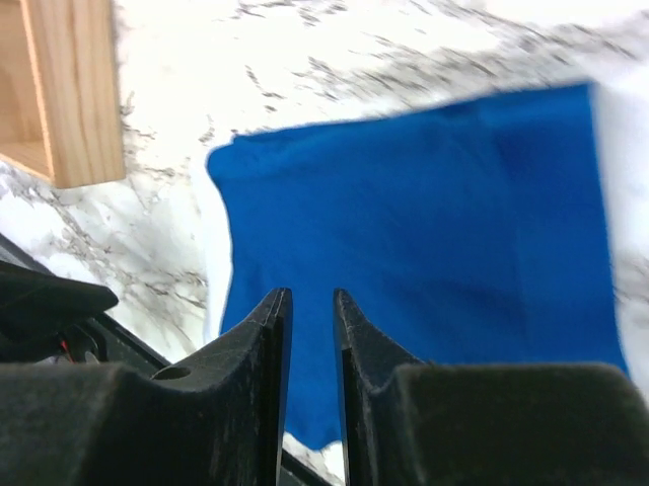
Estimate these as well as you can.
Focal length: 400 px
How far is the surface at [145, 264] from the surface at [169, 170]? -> 3.7 inches
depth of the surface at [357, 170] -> 7.0 inches
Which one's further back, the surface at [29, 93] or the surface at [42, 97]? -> The surface at [29, 93]
